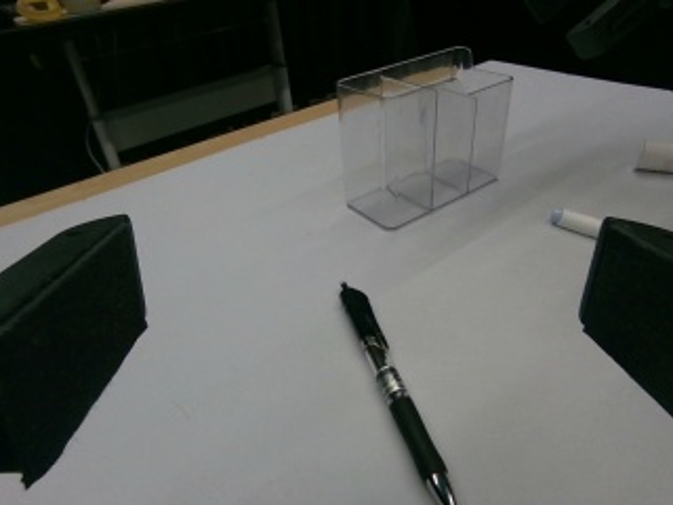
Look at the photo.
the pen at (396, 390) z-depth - 221 millimetres
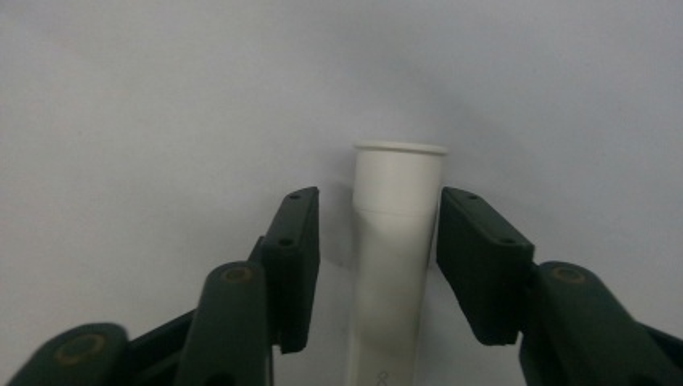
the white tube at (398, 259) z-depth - 96 millimetres
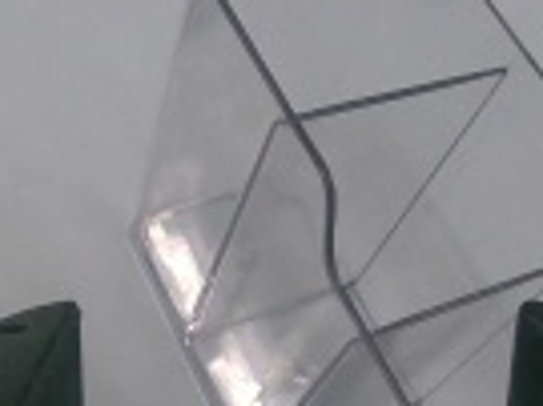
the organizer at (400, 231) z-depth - 228 millimetres
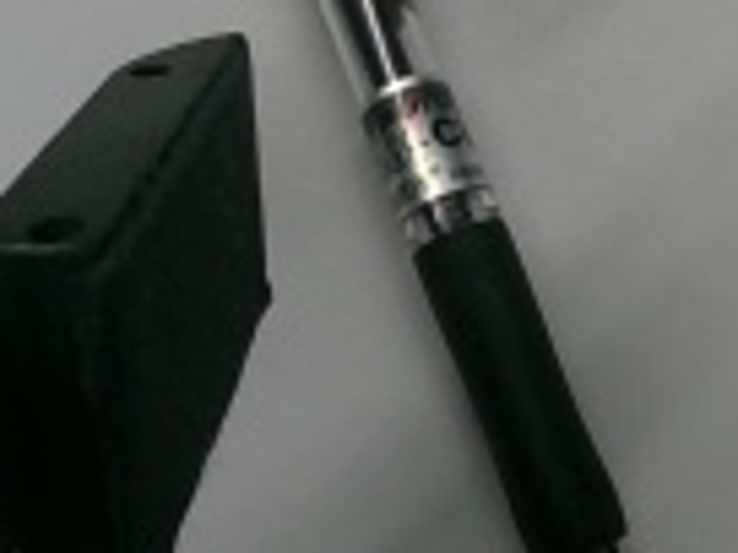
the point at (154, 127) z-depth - 91 millimetres
